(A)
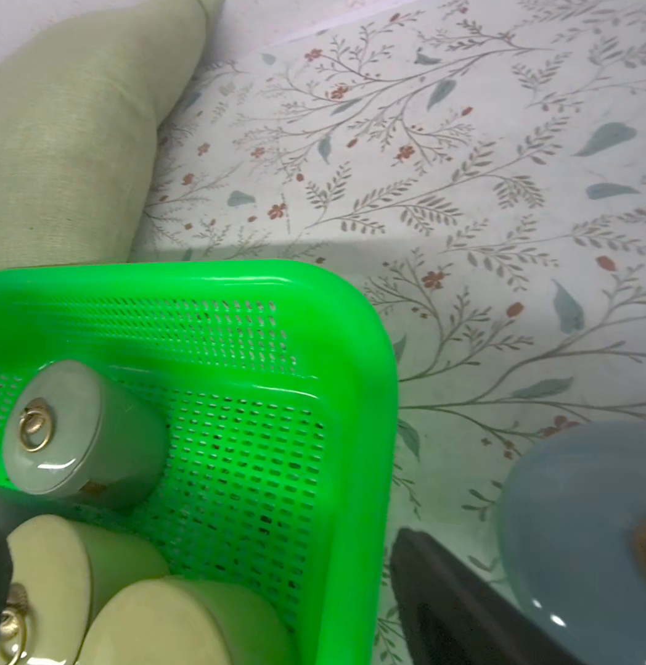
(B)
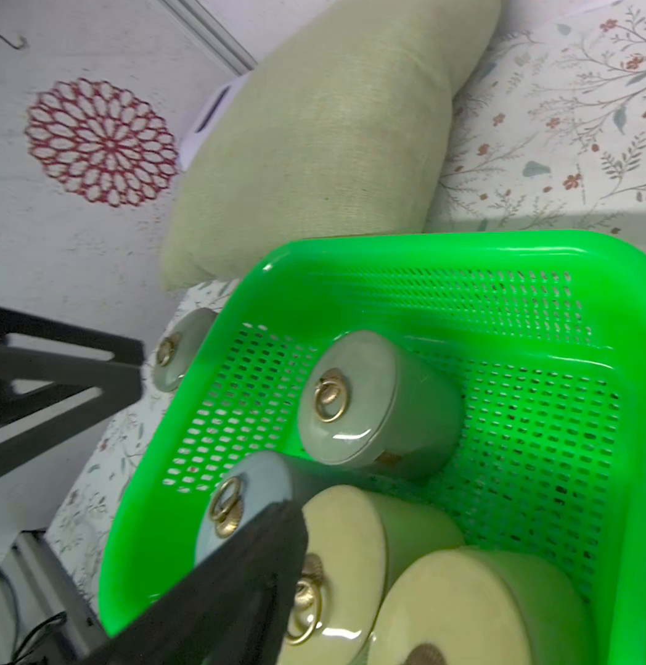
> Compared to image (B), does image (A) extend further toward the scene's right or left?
Right.
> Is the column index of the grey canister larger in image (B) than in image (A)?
Yes.
